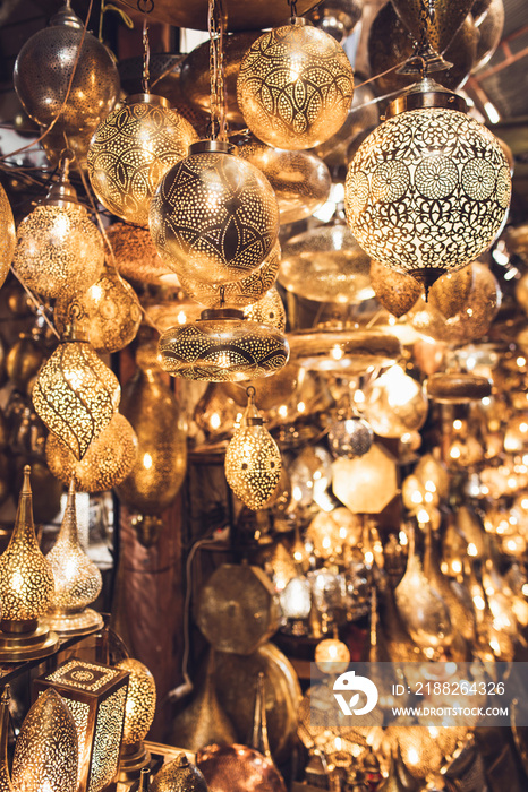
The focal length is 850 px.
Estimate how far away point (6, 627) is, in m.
1.650
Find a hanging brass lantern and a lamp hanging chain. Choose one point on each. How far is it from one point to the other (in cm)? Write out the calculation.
Hanging brass lantern: at (76, 394), depth ≈ 160.5 cm
Lamp hanging chain: at (146, 58), depth ≈ 161.0 cm
Offset across the image ≈ 64.8 cm
Depth offset = 161.0 − 160.5 = 0.5 cm
Total distance = √(offset across the image² + depth offset²) = √(64.8² + 0.5²) = 64.8 cm
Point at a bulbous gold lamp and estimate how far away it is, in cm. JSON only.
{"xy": [428, 186], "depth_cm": 126.3}
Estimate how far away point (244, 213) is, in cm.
129.0
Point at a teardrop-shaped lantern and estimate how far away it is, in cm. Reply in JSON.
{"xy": [73, 579], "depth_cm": 183.5}
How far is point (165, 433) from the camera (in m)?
2.386
